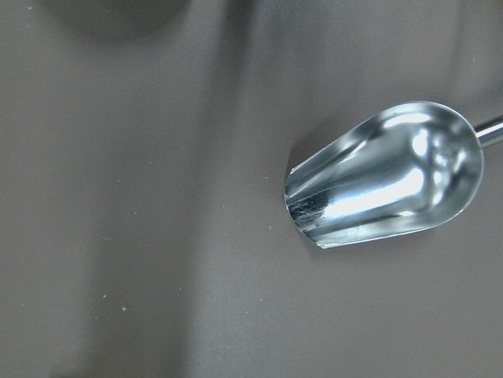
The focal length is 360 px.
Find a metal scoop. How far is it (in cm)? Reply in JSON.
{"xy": [402, 172], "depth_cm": 28.6}
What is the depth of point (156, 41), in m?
0.30
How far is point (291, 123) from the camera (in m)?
0.30
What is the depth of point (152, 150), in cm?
30.3
